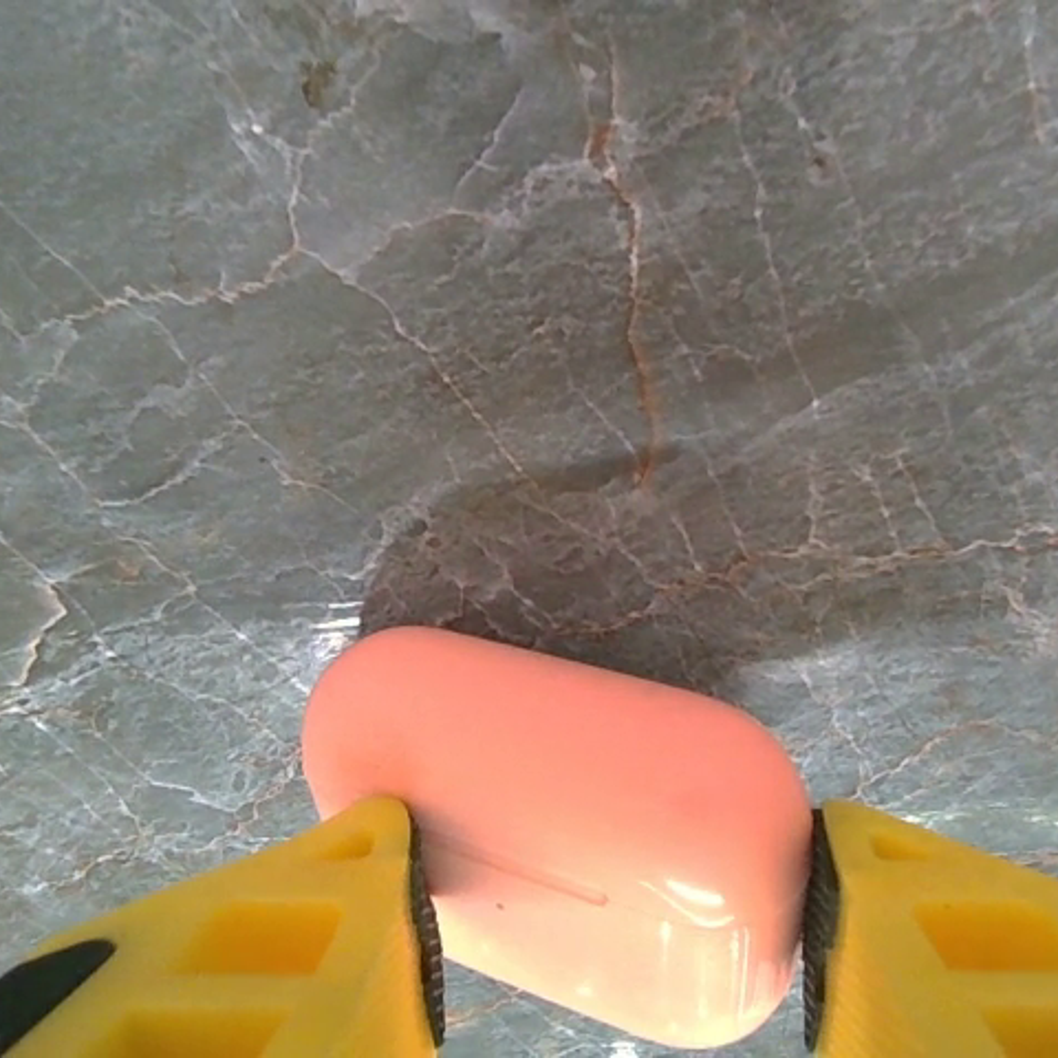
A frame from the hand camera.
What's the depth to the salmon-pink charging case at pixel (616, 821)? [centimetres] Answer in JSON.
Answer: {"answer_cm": 8.0}
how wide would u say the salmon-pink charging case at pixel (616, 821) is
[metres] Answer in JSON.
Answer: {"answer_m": 0.035}
